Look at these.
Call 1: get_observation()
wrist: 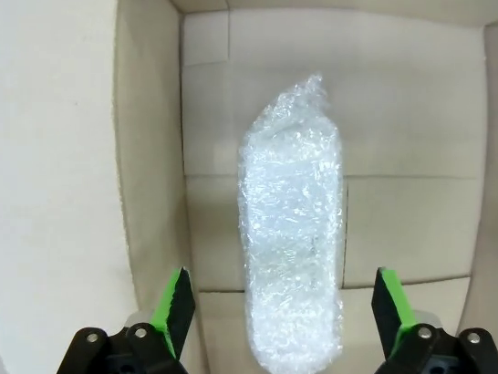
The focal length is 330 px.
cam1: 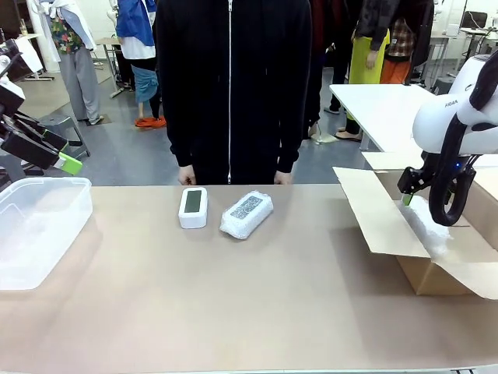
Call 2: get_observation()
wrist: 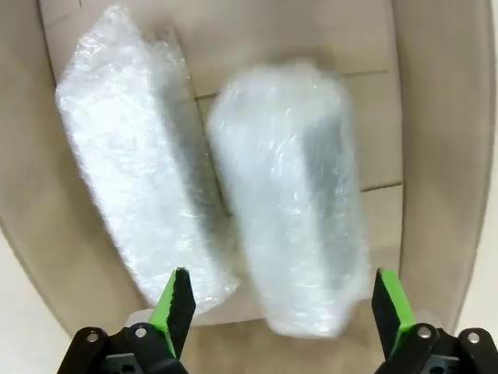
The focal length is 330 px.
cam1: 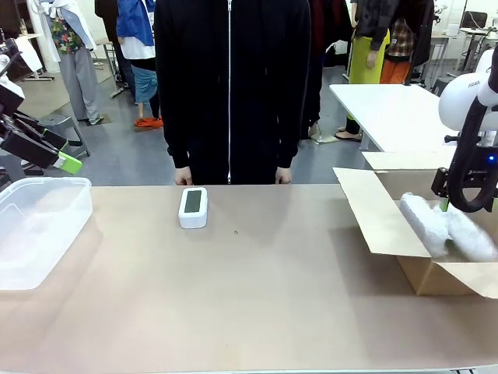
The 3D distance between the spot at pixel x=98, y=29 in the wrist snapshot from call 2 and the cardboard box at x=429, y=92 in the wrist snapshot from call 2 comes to 18.3 centimetres.
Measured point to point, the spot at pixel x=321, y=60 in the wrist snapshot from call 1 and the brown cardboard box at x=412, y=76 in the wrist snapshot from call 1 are 7.1 centimetres apart.
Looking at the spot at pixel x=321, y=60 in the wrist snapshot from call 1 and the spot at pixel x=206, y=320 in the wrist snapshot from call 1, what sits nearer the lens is the spot at pixel x=321, y=60 in the wrist snapshot from call 1.
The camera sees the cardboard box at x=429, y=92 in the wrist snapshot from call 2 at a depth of 17.1 centimetres.
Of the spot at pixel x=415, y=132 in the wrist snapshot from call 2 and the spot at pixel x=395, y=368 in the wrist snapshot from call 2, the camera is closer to the spot at pixel x=395, y=368 in the wrist snapshot from call 2.
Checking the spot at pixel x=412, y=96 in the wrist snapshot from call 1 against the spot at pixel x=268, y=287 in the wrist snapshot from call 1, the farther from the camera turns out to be the spot at pixel x=412, y=96 in the wrist snapshot from call 1.
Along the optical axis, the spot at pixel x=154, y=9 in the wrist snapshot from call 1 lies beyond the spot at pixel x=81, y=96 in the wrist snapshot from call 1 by 3.8 centimetres.
